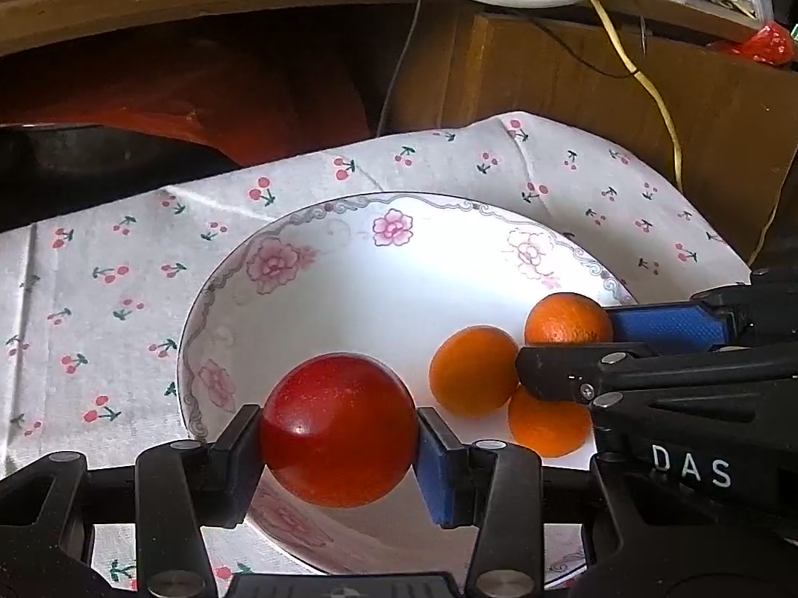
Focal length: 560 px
Measured across, the glossy red apple comes to 3.8 cm.
In this photo, of the glossy red apple and the white bowl, the more distant one is the white bowl.
